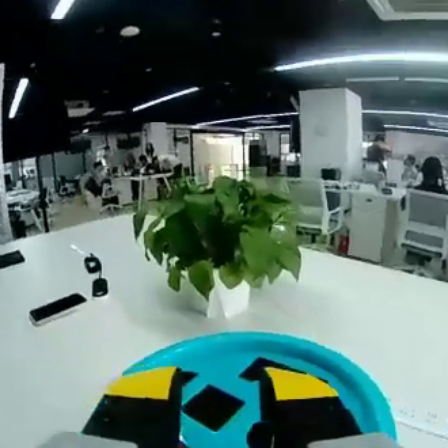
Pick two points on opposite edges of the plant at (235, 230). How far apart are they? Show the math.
True size: about 32.0 cm
Edges: (145, 248), (291, 220)
Size in pixels = sqrt((291 - 145)^2 + (248 - 220)^2) = 149 px
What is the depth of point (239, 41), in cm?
299.0
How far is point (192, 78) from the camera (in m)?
4.28
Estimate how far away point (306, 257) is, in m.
1.00
